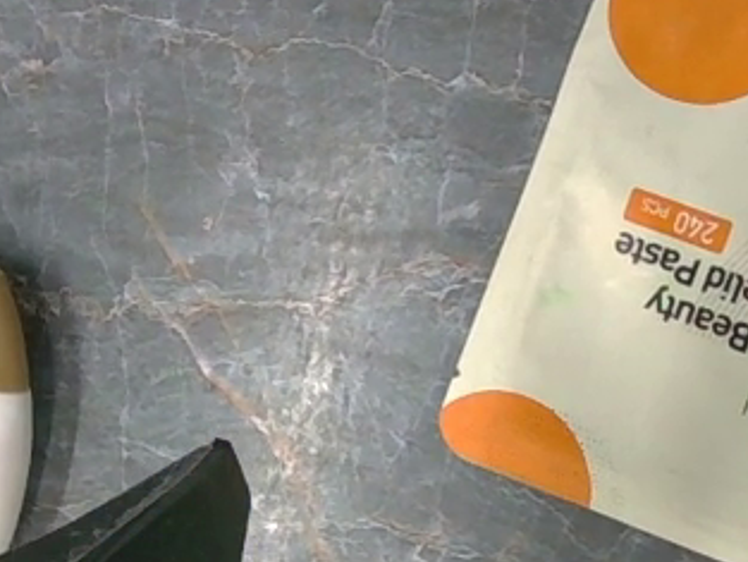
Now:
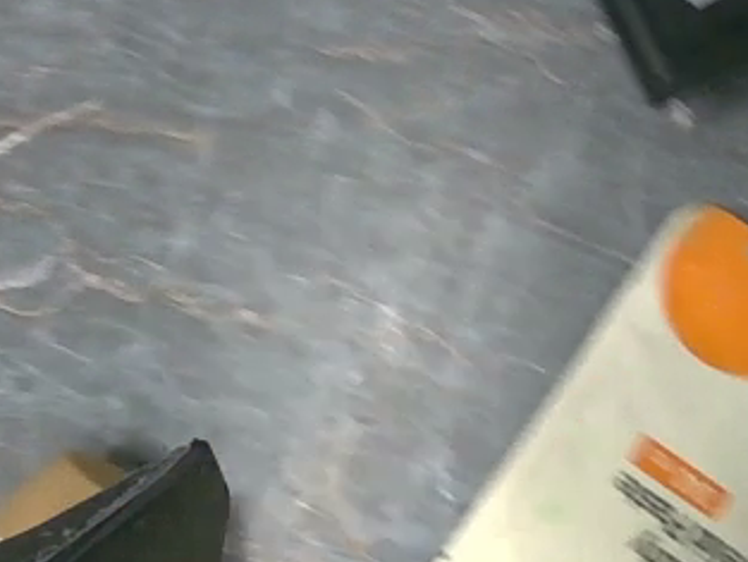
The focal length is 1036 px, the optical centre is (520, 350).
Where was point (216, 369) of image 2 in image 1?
[11, 128]
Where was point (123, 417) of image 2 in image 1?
out of view
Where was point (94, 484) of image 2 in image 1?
out of view
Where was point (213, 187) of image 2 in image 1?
out of view
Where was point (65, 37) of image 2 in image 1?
out of view
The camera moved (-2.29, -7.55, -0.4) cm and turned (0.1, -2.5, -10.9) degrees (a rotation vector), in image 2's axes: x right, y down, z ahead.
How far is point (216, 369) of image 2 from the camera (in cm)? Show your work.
In image 1: (11, 128)
Lens distortion: small
With the camera's turn undone = (11, 128) rotated by (-0.1, 2.5, 10.9) degrees = (115, 48)
Disparity in y = 48 - 369 = -321 px
Pixels from centre = 48 - 350 = -302 px
Depth = (focal length * move down - pixels from centre * move ahead) / disparity = (1036 * (-7.55) - (-302) * (-0.4)) / (-321) = (-7821.8 - 120.8) / (-321) = -7942.6 / (-321) = 24.7 cm
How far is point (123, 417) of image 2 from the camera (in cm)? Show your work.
In image 1: out of view, so can't triangulate
Depth ~ 25.1 cm
